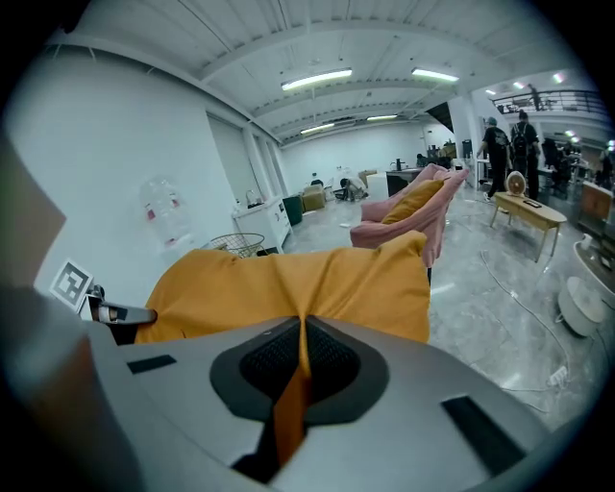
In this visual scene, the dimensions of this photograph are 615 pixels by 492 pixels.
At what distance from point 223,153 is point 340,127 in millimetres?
4438

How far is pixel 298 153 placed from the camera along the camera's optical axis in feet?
16.428

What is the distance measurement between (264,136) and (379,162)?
4198 mm

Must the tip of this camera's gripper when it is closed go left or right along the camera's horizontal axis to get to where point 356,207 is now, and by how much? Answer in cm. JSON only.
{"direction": "right", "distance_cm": 122.9}

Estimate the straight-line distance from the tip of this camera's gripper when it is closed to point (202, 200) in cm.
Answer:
175.4

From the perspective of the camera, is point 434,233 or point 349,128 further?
point 349,128

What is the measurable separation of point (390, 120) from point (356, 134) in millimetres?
1499

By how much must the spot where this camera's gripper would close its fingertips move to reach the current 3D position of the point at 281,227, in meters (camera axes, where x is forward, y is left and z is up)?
(2.172, 0.399, 0.293)

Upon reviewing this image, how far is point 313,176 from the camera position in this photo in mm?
5279

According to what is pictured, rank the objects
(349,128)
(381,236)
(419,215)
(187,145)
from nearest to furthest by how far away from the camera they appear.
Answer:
(419,215) < (381,236) < (187,145) < (349,128)

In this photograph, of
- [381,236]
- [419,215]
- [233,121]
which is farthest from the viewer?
[233,121]

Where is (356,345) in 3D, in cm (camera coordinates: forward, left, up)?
(6.4, -2.6, -5.3)

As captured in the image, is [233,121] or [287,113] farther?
[287,113]

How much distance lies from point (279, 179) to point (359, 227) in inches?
185.14

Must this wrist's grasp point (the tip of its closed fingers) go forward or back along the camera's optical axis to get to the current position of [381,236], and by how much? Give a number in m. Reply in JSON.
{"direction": "forward", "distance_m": 0.651}

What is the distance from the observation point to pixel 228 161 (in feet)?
7.323

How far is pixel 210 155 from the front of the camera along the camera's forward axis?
155.0cm

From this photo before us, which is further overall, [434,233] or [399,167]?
[399,167]

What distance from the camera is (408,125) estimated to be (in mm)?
4029

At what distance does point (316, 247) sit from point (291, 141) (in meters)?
4.825

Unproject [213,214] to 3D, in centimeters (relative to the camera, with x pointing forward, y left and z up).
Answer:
(149.4, 106.9, 31.8)

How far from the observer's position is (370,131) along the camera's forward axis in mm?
4374

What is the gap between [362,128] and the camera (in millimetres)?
4374

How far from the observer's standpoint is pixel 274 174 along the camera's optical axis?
4.191 m

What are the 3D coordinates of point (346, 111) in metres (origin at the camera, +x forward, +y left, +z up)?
(3.703, -1.300, 4.260)

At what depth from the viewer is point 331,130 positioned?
4515mm

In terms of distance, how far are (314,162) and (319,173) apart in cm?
44.3
